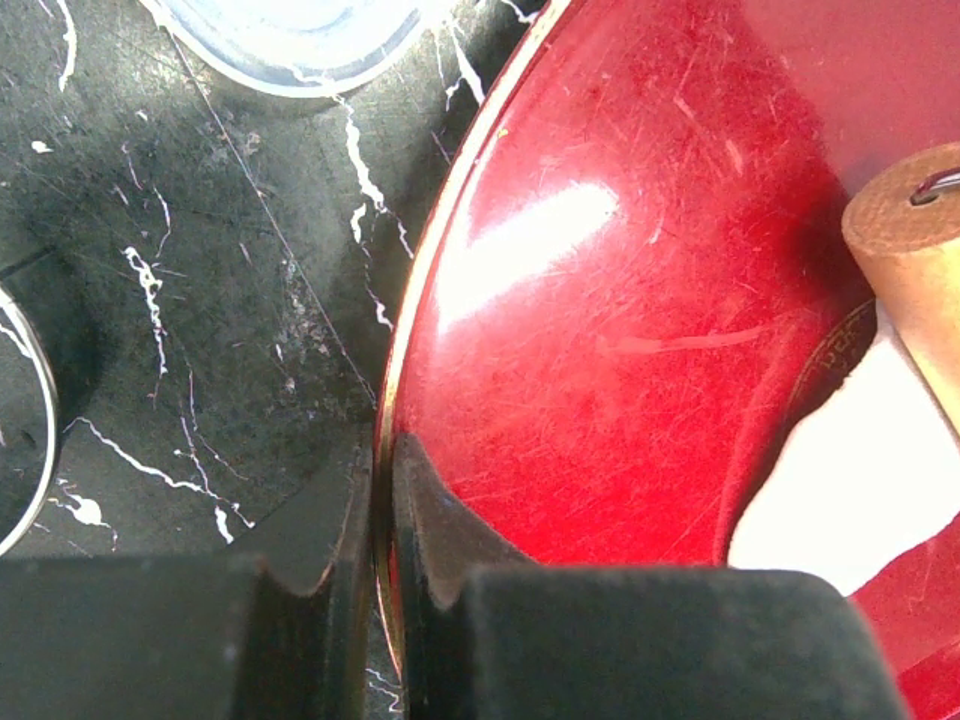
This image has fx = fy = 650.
Please report the left/right offset of the wooden roller at (948, 248) from the gripper. Answer in mm. 108 right
Forward distance along the gripper's pointing direction, fingertips to the wooden roller at (948, 248)? Answer in mm. Number only. 13
